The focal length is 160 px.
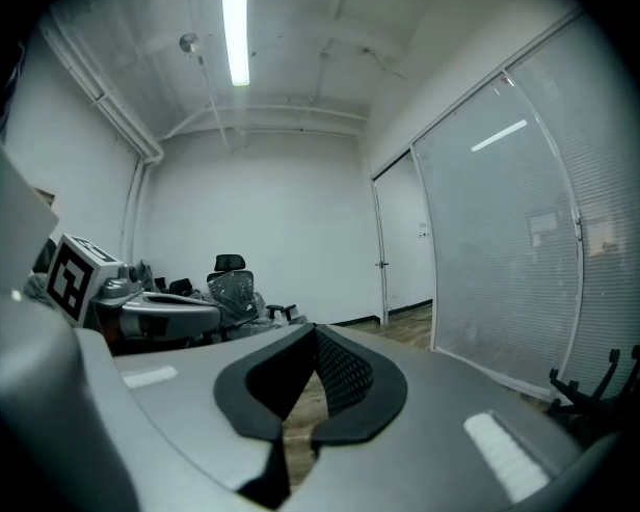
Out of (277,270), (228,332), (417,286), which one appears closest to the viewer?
(228,332)

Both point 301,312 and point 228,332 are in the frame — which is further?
point 301,312

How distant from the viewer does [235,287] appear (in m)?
1.38

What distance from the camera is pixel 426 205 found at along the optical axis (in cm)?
131.8

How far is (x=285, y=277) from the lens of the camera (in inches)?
81.58

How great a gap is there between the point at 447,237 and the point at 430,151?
838 mm

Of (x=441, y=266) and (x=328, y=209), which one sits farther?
(x=328, y=209)

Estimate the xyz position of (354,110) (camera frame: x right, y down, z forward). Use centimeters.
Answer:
(55.7, -229.4, 190.4)

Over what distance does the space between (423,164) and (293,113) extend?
198.9 cm

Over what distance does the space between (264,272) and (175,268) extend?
1.33m

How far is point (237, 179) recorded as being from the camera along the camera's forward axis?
6.491 feet

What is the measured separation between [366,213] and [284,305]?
1848 millimetres

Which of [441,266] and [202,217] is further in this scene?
[202,217]

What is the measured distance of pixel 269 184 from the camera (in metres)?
2.08

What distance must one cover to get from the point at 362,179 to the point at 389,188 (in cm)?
67.2

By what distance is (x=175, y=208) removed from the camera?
1.75 meters

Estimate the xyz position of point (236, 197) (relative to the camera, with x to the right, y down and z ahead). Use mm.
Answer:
(-1176, -815, 1971)

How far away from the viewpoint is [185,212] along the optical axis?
179.4 cm

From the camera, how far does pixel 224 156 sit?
6.339 feet

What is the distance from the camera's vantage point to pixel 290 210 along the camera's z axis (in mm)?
2127

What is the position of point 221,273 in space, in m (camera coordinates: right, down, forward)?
(-0.922, 0.170, 1.331)

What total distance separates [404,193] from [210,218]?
254.0 cm

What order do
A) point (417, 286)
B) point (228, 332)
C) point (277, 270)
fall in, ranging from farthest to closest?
point (277, 270)
point (417, 286)
point (228, 332)
